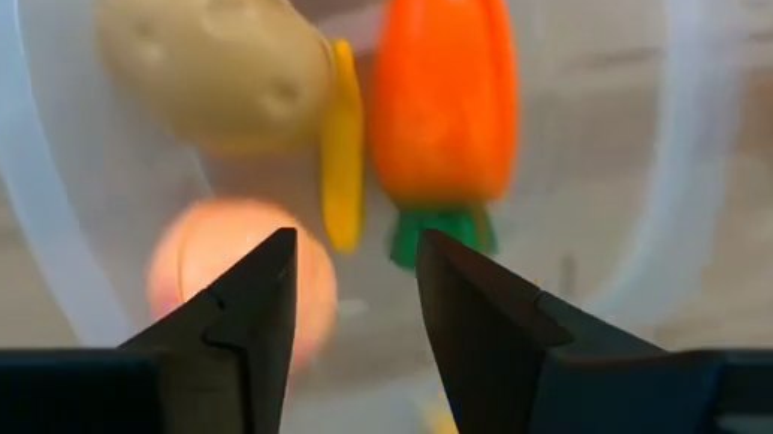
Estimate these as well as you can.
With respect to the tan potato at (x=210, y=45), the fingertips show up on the right side of the frame.
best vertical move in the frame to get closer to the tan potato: up
